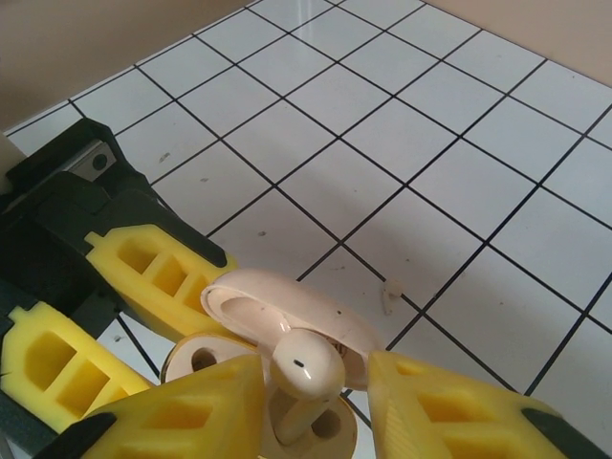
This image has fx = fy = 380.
Q1. Going sideways, which direction moves the gripper away from the small pale crumb located at (392,287): right or left? Format: JSON
A1. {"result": "left"}

Q2. does the lid located at (255,303) sit more than 3 centimeters away from the gripper's straight-ahead line? Format: JSON
A2. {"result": false}

Q3. where is the lid located at (255,303) relative to the earbud located at (307,367) in camera left/right, up/down, forward/back terms? In centimeters, please. Positive means right and up and forward. Format: JSON
A3. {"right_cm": -1.3, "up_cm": 1.3, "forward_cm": 1.2}

Q4. The small pale crumb located at (392,287) is the goal; which way does the lid located at (255,303) move relative to the camera: farther or closer? Format: JSON
A4. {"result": "farther"}

